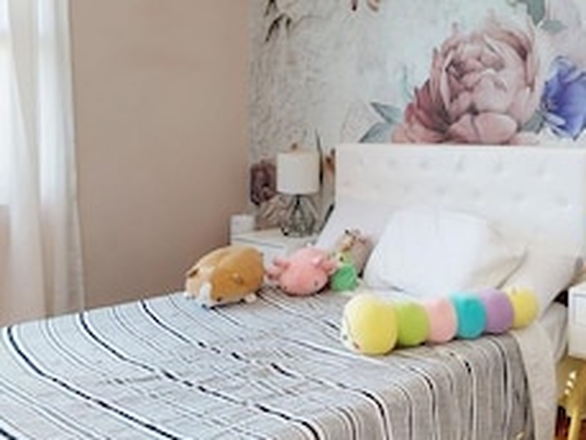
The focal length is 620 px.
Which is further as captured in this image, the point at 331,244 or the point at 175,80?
the point at 175,80

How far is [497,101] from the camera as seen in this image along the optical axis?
278 centimetres

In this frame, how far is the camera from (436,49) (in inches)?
118

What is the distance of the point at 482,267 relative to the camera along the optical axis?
241 cm

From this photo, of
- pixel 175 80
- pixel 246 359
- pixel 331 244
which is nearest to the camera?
pixel 246 359

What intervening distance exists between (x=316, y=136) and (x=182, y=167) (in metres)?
0.80

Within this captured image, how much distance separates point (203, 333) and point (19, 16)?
1742 mm

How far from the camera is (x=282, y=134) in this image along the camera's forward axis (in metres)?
3.91

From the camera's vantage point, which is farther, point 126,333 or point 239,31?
point 239,31

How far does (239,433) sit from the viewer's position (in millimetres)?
1591

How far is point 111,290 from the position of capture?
361 centimetres

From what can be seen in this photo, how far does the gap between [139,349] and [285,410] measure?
689mm

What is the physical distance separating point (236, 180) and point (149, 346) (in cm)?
201

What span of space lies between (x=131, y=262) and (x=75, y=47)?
1.18 meters

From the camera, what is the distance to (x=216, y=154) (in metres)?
3.96

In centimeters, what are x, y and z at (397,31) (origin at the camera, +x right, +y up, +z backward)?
(58, 102, -318)

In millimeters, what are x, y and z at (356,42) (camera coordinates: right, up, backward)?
(377, 1012, -3387)

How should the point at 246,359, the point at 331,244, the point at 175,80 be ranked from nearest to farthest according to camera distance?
the point at 246,359, the point at 331,244, the point at 175,80

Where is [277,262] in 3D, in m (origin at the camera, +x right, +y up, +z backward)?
(-0.04, -0.16, -2.80)

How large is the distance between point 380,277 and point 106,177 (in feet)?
5.30

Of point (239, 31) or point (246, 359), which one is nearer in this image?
point (246, 359)

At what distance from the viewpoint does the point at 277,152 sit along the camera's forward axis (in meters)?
3.96

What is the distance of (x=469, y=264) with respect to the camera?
2.42m
